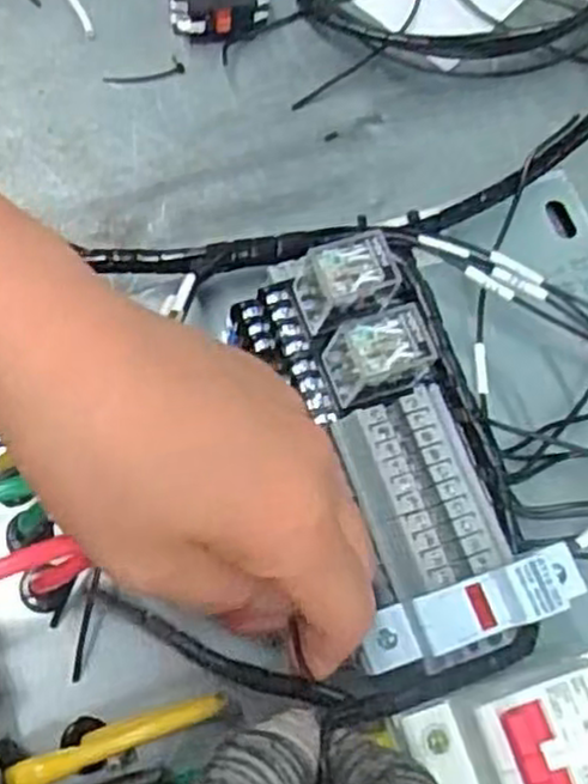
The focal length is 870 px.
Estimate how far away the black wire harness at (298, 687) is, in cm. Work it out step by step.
Endpoints: (94, 597), (538, 635)
Real size: about 14.2 cm
Size in pixels = sqrt((538 - 94)^2 + (635 - 597)^2) = 446 px
Depth = focal length * real size / size in pixels = 870 * 14.2 / 446 = 27.7 cm
